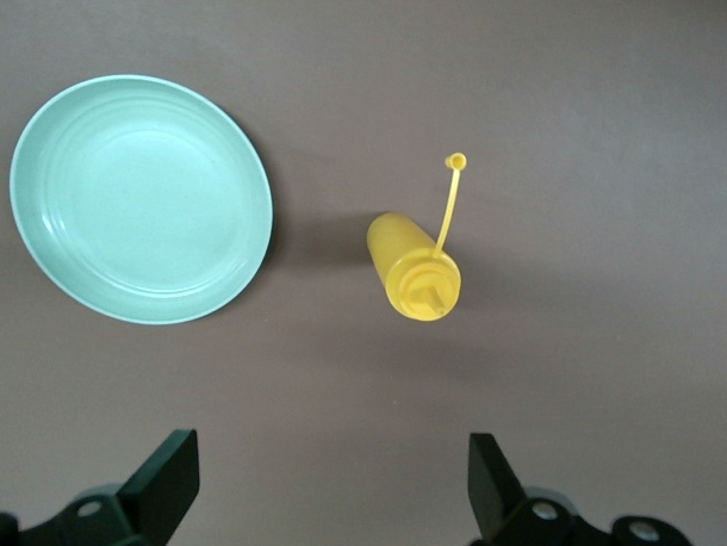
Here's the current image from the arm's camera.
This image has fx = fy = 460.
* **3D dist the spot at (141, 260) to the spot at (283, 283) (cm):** 12.3
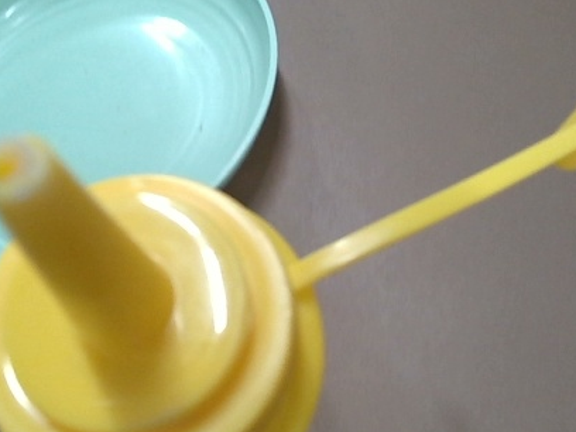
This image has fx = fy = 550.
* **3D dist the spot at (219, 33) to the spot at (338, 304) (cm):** 15.1
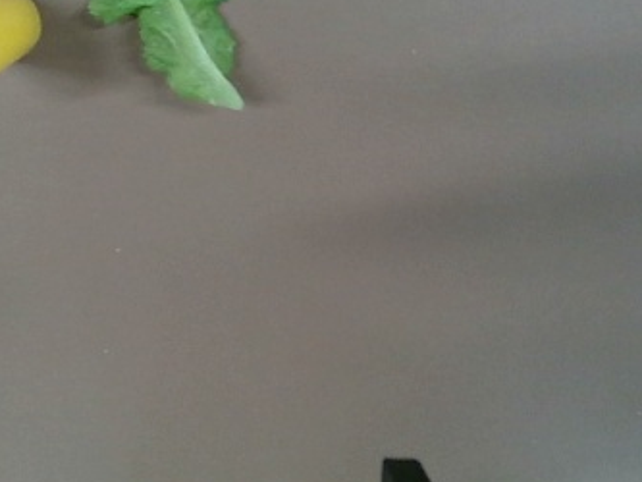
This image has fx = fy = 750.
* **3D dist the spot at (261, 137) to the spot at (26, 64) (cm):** 16.3
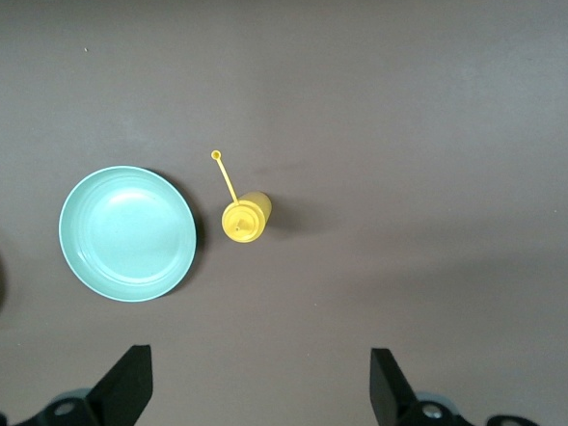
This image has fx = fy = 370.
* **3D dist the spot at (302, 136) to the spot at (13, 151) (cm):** 42.4
